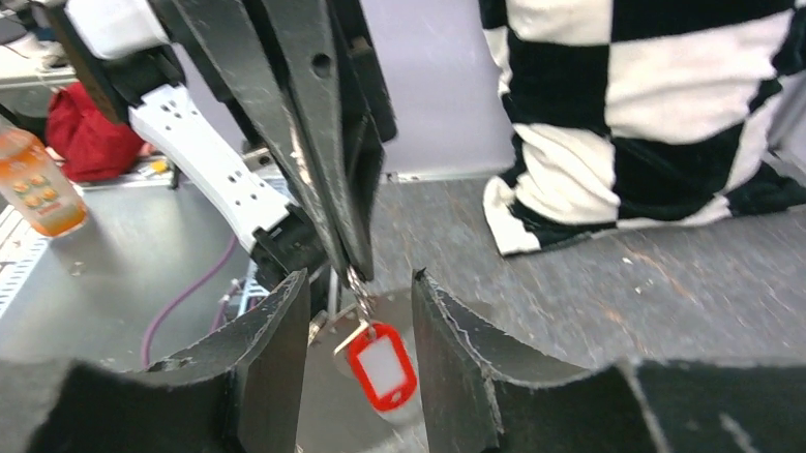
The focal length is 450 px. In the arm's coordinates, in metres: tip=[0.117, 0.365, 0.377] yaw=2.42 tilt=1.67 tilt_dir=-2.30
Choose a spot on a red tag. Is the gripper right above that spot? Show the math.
Red tag: at (387, 351)
Where the gripper would land: (366, 330)
Offset right in the image ≈ 0.008 m
Offset up in the image ≈ -0.004 m
Image right, in the arm's axes = (cos(yaw), sin(yaw)) = (cos(2.42), sin(2.42)) = (-0.751, 0.661)
Image up, in the arm's axes = (-sin(yaw), cos(yaw)) = (-0.661, -0.751)
Move = offset right × image right + offset up × image up = 0.008 × (-0.751, 0.661) + (-0.004) × (-0.661, -0.751) = (-0.003, 0.008) m
Target = tip + move = (0.117, 0.365) + (-0.003, 0.008) = (0.114, 0.373) m
Distance to move = √((-0.003)² + 0.008²) = 0.009 m
Lined up (within 0.02 m)? 0.009 < 0.02, so yes
